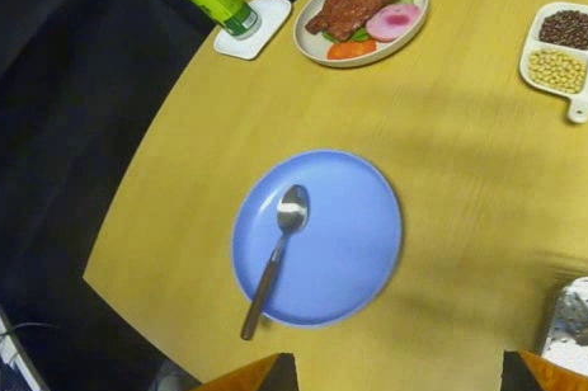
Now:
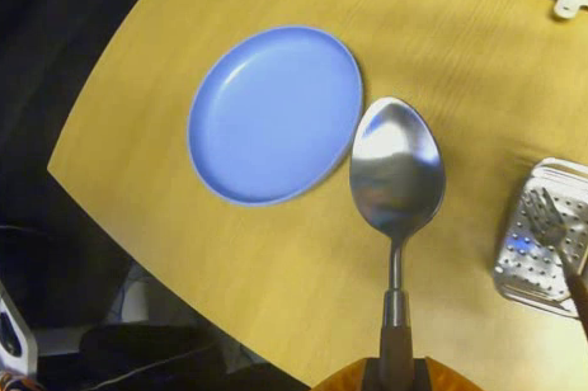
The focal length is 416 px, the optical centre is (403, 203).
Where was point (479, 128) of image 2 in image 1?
[511, 244]
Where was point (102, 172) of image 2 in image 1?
[143, 289]
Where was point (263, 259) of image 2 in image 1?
[318, 375]
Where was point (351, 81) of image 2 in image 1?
[386, 205]
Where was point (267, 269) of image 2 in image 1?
[323, 384]
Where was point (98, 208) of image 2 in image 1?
[143, 321]
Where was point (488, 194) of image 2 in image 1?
[525, 303]
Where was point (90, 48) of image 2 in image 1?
[112, 151]
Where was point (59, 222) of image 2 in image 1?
[92, 319]
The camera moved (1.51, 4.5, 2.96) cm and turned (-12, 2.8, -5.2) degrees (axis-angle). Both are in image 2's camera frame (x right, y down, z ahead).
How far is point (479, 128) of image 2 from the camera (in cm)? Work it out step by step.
Match in image 1: (511, 244)
Lens distortion: too large to triangulate
Depth ≈ 35.4 cm
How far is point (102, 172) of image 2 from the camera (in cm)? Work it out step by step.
Match in image 1: (143, 289)
Lens distortion: too large to triangulate
Depth ≈ 46.1 cm
